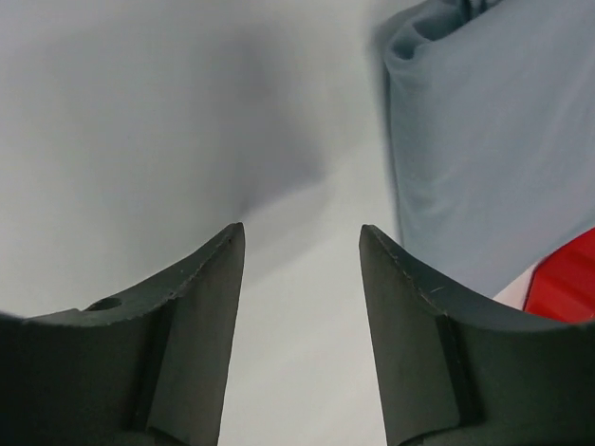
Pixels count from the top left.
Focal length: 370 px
farther target (the grey t-shirt at [485, 147], the spot at pixel [113, 54]): the grey t-shirt at [485, 147]
camera proximity the spot at pixel [506, 154] vs the spot at pixel [102, 102]: the spot at pixel [102, 102]
the spot at pixel [581, 267] depth value: 397 millimeters
greater camera distance (the spot at pixel [12, 19], the spot at pixel [44, 183]): the spot at pixel [44, 183]
the spot at pixel [27, 11] depth (from camera): 95 millimeters
Euclidean the spot at pixel [506, 154]–the grey t-shirt at [485, 147]: 24 millimeters
